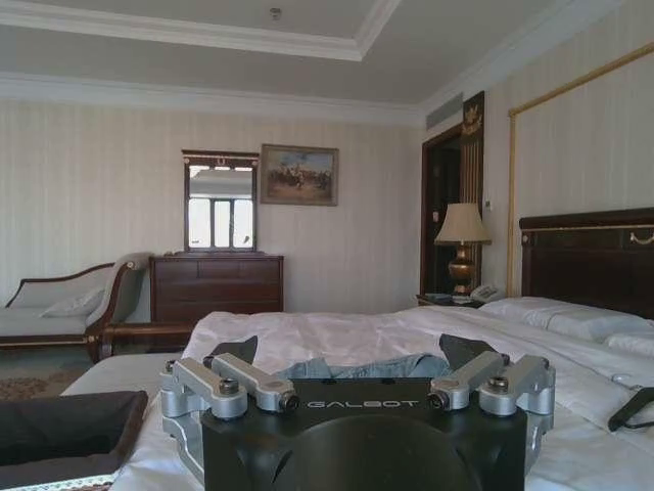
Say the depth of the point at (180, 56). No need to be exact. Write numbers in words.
Ten feet.
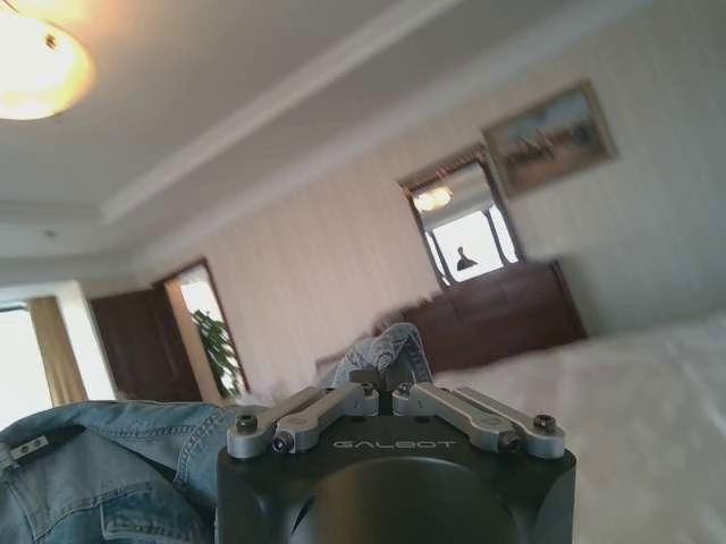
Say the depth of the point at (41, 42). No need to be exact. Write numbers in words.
Five feet.
